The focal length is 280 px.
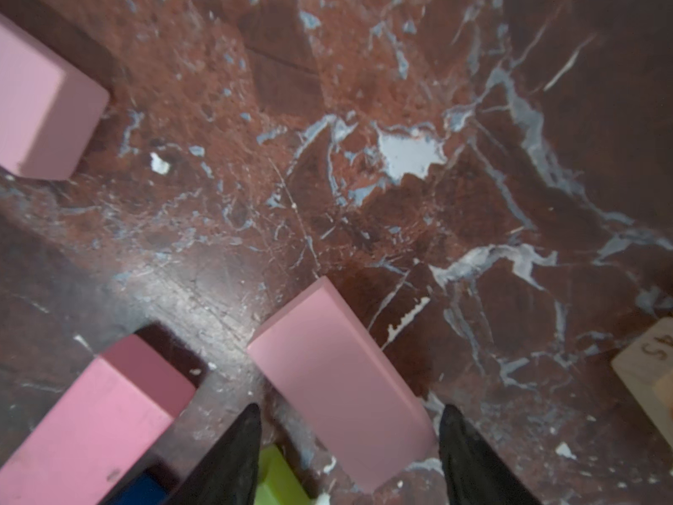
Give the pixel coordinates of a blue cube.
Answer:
(141, 491)

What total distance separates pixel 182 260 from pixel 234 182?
3.0cm

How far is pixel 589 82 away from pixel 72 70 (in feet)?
0.485

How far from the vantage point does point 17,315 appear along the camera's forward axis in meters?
0.100

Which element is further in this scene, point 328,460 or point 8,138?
point 328,460

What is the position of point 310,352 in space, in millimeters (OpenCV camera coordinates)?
(-8, 28, 84)

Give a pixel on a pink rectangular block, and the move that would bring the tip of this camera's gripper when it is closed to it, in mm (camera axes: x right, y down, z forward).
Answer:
(337,371), offset (-2, -18, -10)

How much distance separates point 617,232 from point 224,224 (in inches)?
5.13

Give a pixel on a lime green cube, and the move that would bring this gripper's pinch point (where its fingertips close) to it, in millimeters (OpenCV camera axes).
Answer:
[279, 477], offset (-22, 22, 5)

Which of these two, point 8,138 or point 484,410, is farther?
point 484,410

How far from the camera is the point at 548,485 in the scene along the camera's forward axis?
10.6 centimetres

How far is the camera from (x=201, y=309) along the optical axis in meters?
0.098

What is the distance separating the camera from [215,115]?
89 mm

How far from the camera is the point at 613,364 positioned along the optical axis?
0.097 metres

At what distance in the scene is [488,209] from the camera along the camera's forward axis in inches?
3.60

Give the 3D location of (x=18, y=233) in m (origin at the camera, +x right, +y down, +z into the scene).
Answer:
(-0.102, -0.006, 0.096)

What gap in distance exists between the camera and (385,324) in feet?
0.321

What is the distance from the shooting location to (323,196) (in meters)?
0.092

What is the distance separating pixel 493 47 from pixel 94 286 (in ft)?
0.477
